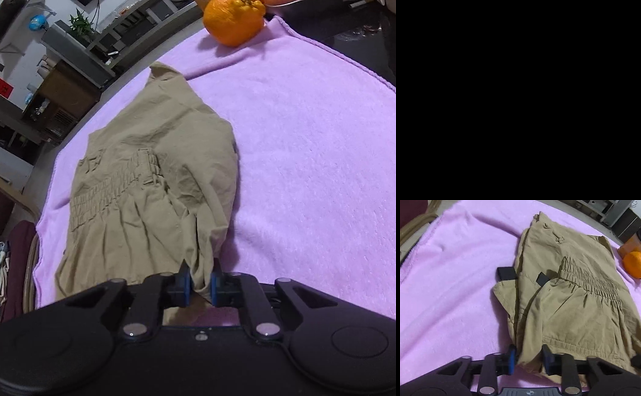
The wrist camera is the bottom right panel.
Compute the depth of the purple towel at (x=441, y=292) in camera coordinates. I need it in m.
0.170 m
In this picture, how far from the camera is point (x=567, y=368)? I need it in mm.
76 mm
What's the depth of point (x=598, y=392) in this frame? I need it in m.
0.048 m
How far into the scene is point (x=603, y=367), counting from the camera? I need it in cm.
7.3 cm
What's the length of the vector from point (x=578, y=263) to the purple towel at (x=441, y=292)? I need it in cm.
22.7 cm
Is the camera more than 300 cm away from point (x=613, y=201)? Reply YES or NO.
NO
